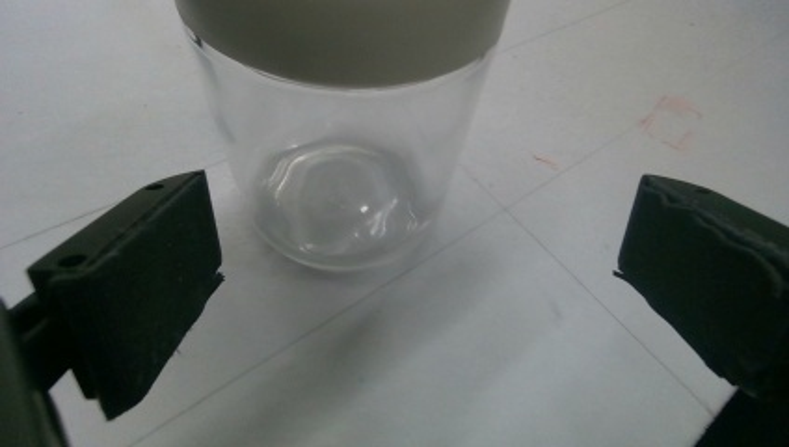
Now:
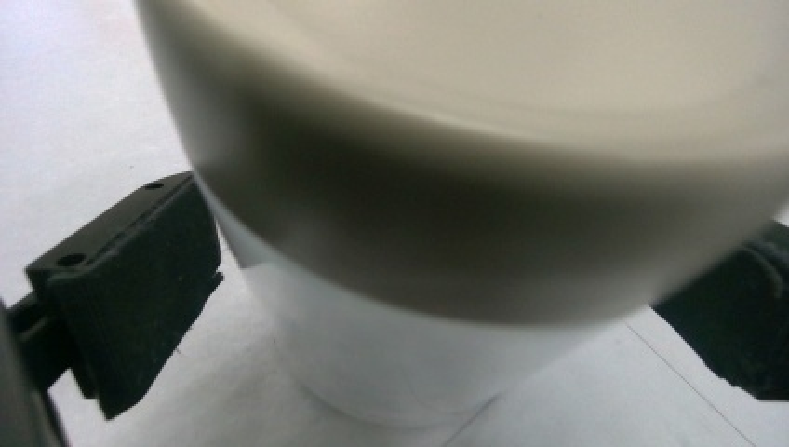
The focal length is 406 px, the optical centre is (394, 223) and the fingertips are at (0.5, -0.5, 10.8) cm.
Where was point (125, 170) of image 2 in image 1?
[139, 108]
